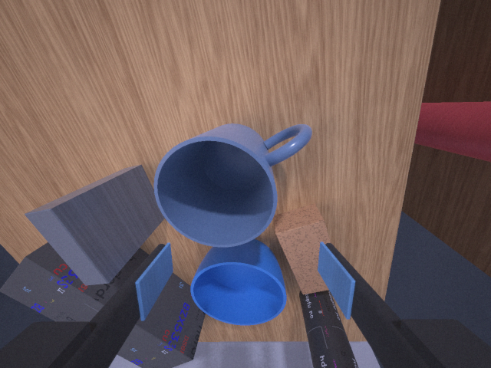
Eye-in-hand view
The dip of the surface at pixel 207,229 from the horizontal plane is 89°.
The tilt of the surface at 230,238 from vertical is 1°.
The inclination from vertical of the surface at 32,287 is 90°.
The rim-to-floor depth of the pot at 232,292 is 4.9 centimeters.
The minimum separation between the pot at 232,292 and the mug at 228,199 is 6.7 centimeters.
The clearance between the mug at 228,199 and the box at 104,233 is 7.7 centimeters.
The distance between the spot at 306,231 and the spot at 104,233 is 21.1 centimeters.
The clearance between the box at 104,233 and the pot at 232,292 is 7.8 centimeters.
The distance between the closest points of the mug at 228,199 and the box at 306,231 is 5.1 centimeters.
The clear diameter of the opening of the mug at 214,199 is 8.5 centimeters.
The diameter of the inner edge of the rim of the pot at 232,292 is 12.4 centimeters.
